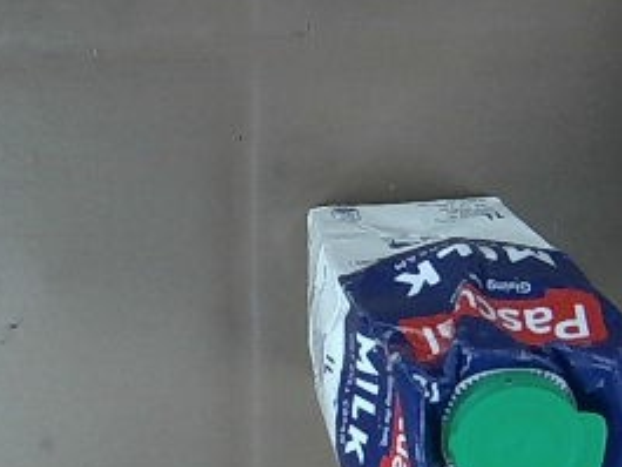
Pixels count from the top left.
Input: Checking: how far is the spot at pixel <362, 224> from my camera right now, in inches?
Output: Around 15.3 in.
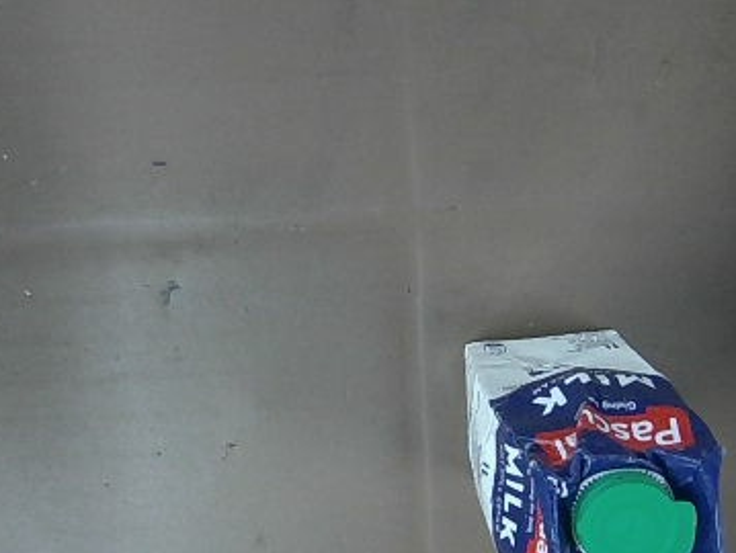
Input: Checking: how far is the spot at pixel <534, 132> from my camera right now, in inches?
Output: Around 17.4 in.
